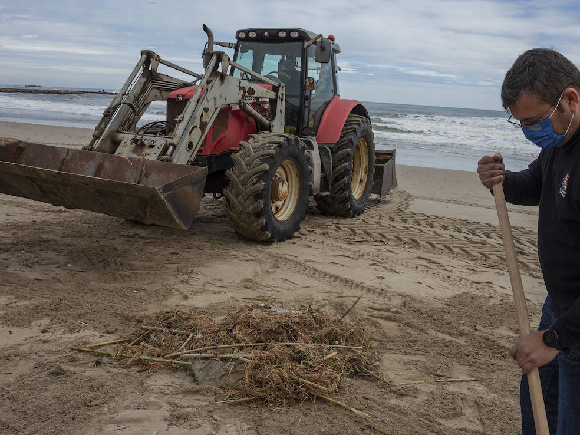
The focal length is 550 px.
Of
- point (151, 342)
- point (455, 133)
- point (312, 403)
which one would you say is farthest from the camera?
point (455, 133)

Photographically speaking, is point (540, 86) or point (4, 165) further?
point (4, 165)

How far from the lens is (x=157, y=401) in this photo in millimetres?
2988

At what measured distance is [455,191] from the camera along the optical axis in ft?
35.1

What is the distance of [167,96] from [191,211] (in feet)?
7.52

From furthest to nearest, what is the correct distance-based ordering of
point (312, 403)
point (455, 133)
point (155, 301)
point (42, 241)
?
point (455, 133) > point (42, 241) > point (155, 301) > point (312, 403)

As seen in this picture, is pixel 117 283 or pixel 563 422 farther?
pixel 117 283

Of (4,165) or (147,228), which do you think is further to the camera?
(147,228)

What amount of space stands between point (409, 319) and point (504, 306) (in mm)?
1001

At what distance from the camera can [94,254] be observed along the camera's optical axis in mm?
5466

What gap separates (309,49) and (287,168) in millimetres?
1852

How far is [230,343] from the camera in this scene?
3543 millimetres

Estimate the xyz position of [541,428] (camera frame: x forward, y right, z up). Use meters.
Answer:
(1.98, 0.94, -0.79)

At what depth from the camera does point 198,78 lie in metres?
6.37

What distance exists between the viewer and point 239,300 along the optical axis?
14.7 feet

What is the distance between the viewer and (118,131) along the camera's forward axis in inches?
250

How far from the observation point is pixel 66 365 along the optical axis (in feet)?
11.0

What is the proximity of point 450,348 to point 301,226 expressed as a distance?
3508mm

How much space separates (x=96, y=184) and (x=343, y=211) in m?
3.82

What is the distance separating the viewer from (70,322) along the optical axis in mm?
3908

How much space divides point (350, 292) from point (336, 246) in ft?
4.64

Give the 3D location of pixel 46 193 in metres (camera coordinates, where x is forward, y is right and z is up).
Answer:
(5.15, -2.23, 0.22)

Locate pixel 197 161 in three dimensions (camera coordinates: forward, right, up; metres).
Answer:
(6.07, -1.02, 0.62)
